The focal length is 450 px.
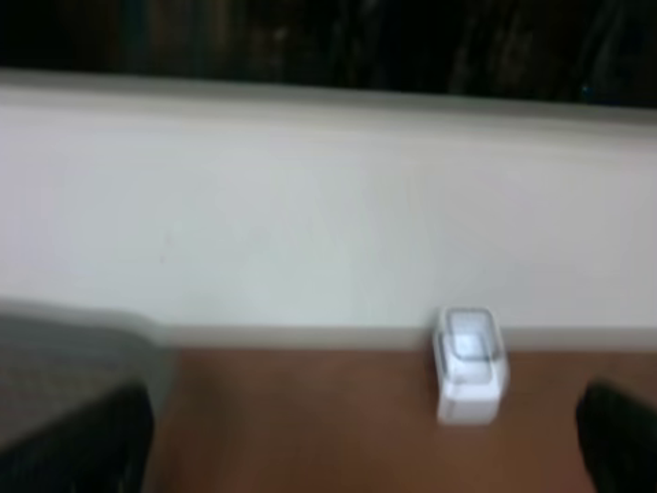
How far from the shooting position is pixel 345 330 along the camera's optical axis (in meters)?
0.738

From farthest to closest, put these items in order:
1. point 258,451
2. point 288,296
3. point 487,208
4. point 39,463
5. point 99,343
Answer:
1. point 288,296
2. point 487,208
3. point 258,451
4. point 99,343
5. point 39,463

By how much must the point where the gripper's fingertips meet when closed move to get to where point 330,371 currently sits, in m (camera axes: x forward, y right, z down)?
(0.580, -0.002, 0.156)

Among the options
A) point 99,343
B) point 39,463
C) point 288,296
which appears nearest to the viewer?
point 39,463

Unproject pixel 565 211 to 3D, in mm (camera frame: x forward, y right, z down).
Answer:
(618, 344, -51)

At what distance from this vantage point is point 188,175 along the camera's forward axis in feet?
1.900

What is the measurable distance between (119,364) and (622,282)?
732 mm

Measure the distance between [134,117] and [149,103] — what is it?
0.083ft

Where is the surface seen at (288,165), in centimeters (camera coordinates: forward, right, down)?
(57.3, -5.0, -10.4)

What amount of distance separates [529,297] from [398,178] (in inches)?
12.57

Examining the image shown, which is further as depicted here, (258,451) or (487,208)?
(487,208)

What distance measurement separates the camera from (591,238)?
64.5cm

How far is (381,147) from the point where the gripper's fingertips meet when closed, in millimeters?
495

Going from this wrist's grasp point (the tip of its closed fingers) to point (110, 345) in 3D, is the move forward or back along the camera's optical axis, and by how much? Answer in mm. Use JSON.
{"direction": "forward", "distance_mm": 276}

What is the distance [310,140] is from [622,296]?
58.6 centimetres

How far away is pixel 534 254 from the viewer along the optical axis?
0.660 m

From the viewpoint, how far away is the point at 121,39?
0.560 meters

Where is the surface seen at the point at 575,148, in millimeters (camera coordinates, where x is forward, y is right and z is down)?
(564, 327, -130)

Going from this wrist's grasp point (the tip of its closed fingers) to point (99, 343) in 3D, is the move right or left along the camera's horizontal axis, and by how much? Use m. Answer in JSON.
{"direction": "left", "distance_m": 0.191}

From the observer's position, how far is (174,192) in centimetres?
59.3

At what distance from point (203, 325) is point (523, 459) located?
0.508 m

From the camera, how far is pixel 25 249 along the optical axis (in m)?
0.639

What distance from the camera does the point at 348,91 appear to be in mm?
576

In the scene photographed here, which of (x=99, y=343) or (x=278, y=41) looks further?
(x=278, y=41)

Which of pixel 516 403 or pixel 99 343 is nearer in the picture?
pixel 99 343

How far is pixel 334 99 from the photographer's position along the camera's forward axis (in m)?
0.555

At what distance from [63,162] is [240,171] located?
0.213 meters
